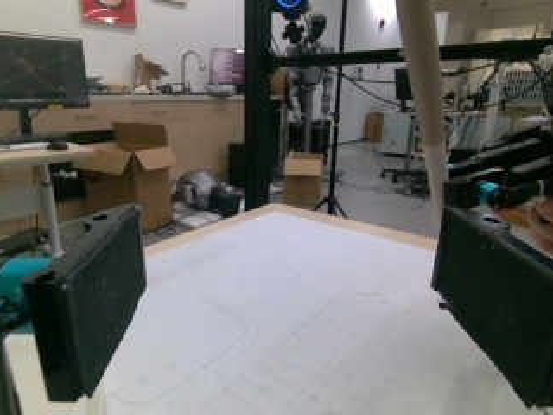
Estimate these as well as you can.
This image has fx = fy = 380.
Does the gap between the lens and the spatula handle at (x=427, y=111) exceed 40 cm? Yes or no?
No
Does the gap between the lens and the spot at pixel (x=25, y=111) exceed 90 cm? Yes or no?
Yes
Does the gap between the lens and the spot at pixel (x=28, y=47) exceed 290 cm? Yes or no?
No
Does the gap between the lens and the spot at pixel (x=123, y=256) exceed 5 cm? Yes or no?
Yes
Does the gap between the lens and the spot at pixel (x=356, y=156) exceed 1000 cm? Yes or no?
No
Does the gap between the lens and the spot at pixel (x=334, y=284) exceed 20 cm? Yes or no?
Yes
